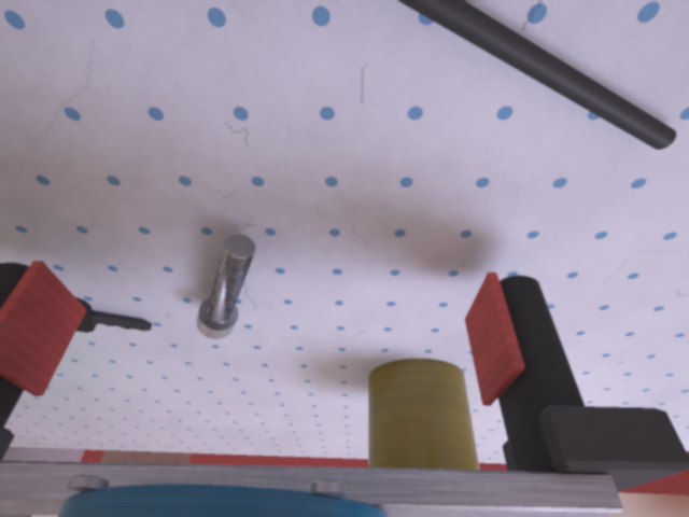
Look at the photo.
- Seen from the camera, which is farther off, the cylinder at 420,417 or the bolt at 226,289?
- the cylinder
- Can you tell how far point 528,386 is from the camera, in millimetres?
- 80 millimetres
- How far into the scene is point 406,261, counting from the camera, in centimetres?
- 11.2 centimetres
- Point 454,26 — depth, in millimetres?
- 60 millimetres
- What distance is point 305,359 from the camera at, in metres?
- 0.165 metres
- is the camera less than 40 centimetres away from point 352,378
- yep
